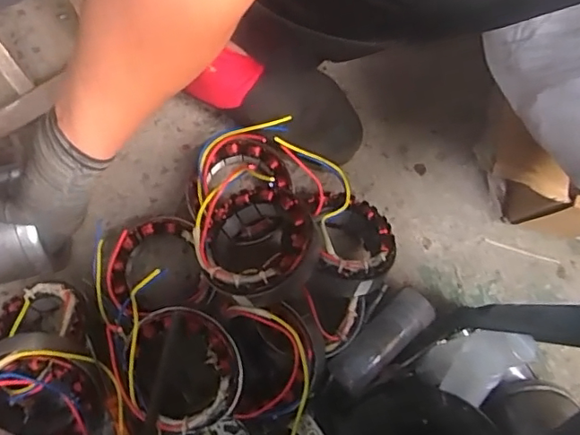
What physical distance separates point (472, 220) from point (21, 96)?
1.751 feet

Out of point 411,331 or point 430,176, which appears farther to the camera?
point 430,176

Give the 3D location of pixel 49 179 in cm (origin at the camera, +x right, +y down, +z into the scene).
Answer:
(-20.0, -3.1, 43.0)

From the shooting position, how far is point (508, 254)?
0.631m

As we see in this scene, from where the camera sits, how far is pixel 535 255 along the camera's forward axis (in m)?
0.626

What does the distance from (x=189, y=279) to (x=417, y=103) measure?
335mm

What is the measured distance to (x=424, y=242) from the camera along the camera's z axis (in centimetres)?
62.5

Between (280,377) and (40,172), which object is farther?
(280,377)

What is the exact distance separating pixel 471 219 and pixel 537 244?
81 millimetres

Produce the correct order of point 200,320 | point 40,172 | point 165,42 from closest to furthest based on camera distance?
point 165,42 < point 40,172 < point 200,320

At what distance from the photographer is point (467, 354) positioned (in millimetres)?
474

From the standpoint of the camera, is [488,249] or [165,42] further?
[488,249]

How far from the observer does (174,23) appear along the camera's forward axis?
10.87 inches

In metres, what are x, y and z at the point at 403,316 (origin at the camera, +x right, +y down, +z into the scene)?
(0.118, 0.103, 0.567)

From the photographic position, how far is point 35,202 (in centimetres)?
43.5

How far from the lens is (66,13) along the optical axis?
63.9cm

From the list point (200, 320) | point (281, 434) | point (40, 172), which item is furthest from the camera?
point (281, 434)

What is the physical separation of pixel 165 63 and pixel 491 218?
0.458m

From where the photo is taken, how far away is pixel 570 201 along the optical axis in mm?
514

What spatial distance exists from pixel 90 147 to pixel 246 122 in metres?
0.212

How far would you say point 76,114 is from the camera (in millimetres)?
387

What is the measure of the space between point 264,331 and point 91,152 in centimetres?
25.1

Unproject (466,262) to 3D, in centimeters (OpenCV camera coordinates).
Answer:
(20.0, 5.1, 62.4)
